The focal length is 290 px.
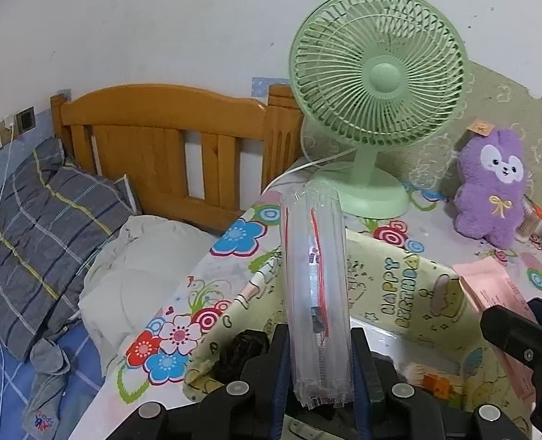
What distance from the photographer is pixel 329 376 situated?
0.320 ft

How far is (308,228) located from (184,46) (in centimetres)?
61.6

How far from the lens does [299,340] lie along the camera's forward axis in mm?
101

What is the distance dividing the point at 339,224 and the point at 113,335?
13.75 inches

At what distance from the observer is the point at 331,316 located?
0.102m

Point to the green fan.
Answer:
(377, 85)

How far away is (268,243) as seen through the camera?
1.105ft

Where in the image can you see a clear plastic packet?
[316,288]

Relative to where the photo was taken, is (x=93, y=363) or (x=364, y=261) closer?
(x=364, y=261)

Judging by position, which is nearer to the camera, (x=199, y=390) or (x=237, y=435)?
(x=237, y=435)

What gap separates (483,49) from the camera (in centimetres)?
33.0

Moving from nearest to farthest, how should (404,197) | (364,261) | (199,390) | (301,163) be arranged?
(199,390)
(364,261)
(404,197)
(301,163)

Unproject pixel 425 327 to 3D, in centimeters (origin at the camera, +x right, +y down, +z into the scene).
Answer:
(12.3, 8.6, 19.9)

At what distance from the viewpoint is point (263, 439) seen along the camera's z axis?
2.31 inches

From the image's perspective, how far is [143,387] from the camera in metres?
0.184

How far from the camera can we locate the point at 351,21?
0.247 metres

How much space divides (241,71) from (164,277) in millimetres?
409

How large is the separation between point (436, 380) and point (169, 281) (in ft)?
1.113

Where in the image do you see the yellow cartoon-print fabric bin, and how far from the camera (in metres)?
[408,288], 0.194 metres

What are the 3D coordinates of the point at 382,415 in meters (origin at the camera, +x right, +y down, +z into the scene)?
(0.029, 0.053, 0.062)
